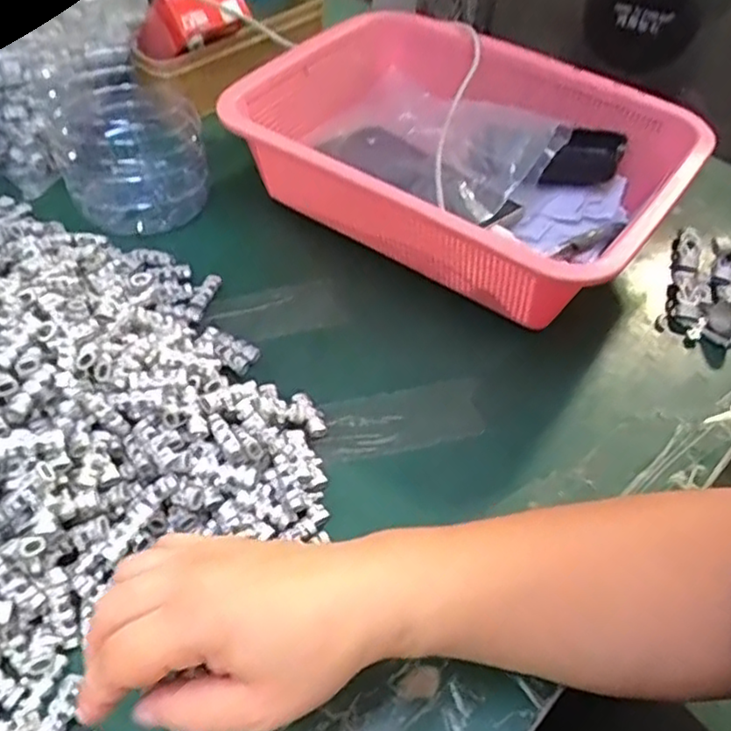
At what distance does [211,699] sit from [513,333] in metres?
0.306

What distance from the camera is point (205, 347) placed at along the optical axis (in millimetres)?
421

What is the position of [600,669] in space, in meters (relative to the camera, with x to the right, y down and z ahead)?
(0.099, 0.128, 0.294)

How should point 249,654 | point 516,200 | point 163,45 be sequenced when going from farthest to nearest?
point 163,45
point 516,200
point 249,654

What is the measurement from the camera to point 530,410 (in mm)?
424

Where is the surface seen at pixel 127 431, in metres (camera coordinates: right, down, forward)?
(-0.125, 0.034, 0.363)

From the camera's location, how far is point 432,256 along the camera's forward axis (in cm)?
46.0

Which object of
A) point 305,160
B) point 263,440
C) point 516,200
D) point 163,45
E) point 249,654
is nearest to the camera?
point 249,654

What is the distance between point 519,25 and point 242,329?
438mm

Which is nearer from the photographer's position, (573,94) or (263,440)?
(263,440)

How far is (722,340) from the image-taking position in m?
0.474

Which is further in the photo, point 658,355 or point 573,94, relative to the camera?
point 573,94

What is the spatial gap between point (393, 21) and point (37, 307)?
15.04 inches

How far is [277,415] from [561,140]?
279mm

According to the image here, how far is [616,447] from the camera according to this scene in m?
0.411

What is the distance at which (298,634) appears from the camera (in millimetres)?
257

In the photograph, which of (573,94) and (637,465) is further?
(573,94)

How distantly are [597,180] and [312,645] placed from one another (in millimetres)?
405

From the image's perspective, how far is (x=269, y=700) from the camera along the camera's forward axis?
0.830ft

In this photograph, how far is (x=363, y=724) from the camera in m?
0.307

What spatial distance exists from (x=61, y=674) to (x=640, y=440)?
333 millimetres

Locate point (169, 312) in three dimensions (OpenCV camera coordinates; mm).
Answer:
(-128, -34, 455)

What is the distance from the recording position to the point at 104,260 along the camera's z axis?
48.0 centimetres
